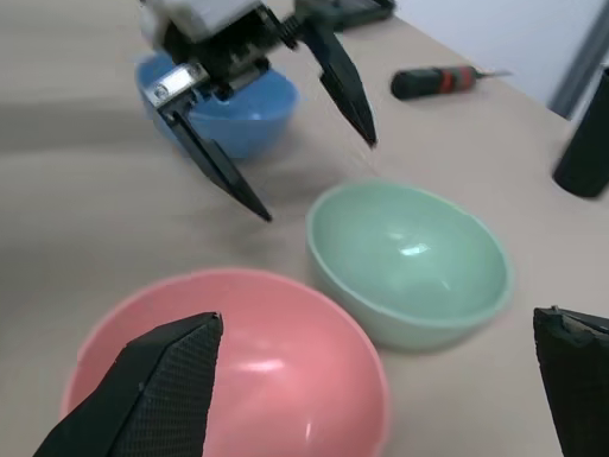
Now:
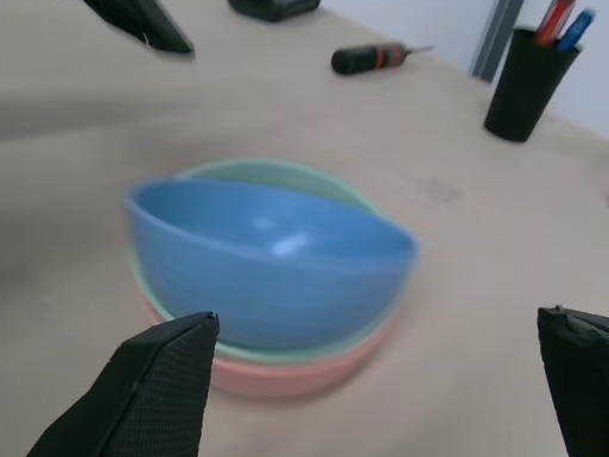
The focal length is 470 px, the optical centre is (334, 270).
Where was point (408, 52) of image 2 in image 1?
[481, 76]
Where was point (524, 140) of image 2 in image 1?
[598, 197]
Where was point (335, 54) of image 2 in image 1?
[396, 75]
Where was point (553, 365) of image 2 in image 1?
on the gripper
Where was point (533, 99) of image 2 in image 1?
out of view
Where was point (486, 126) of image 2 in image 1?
[554, 175]
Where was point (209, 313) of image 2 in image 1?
on the gripper
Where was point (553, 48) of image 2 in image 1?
out of view
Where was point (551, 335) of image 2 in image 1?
on the gripper
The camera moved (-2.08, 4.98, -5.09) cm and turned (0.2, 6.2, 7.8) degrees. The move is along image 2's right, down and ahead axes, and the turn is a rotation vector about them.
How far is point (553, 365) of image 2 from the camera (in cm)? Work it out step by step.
In image 1: it moves with the camera, so can't triangulate
Estimated depth ≈ 9.1 cm
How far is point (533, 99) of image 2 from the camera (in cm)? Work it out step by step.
In image 1: out of view, so can't triangulate
Estimated depth ≈ 55.0 cm
